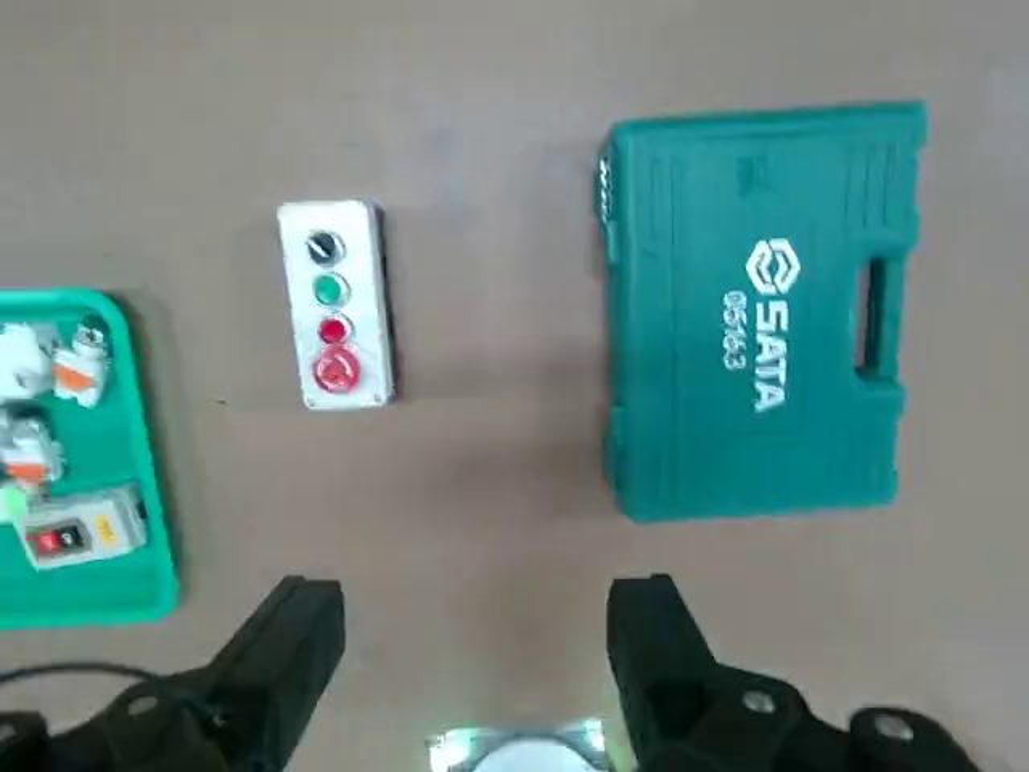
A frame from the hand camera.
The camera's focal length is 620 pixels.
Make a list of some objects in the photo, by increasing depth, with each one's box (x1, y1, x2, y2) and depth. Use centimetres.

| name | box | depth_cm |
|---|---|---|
| white power switch box | [278, 201, 396, 410] | 50.6 |
| green plastic tool case | [596, 103, 926, 521] | 50.8 |
| white toy figurine | [0, 323, 58, 402] | 55.4 |
| white toy figurine | [53, 322, 109, 409] | 56.3 |
| white power switch box | [13, 486, 146, 571] | 57.5 |
| white toy figurine | [0, 418, 64, 491] | 58.2 |
| green plastic tray | [0, 288, 178, 629] | 60.7 |

